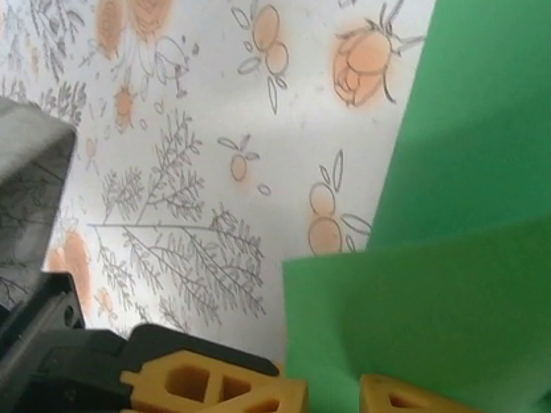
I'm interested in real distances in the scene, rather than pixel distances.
Tell me how far it is between pixel [461, 12] and pixel [481, 135].

2.4 cm.

Distance from pixel [347, 344] to pixel [252, 176]?

8.2 cm.

How far is pixel [23, 305] from where the picture was taken?

14.3 cm.

how much behind pixel [481, 135] is pixel [52, 295]

6.2 cm.

How far is pixel [52, 295] to pixel [506, 97]?

13.3 cm.

